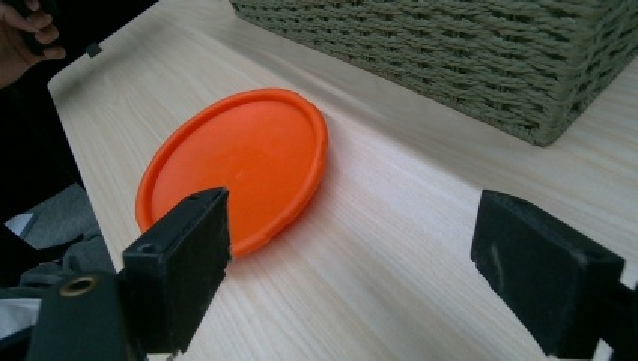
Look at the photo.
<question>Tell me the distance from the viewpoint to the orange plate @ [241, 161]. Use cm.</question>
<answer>From the viewpoint of this photo, the orange plate @ [241, 161] is 24.9 centimeters away.</answer>
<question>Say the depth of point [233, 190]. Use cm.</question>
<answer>Point [233, 190] sits 23.6 centimeters from the camera.</answer>
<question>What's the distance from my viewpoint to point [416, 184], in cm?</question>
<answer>Looking through the camera, point [416, 184] is about 19.9 centimeters away.</answer>
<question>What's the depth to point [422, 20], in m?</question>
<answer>In this image, the depth of point [422, 20] is roughly 0.188 meters.</answer>
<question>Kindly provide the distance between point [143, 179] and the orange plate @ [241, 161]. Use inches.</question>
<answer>The real-world distance between point [143, 179] and the orange plate @ [241, 161] is approximately 3.0 inches.</answer>
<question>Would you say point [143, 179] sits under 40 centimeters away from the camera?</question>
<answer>Yes</answer>
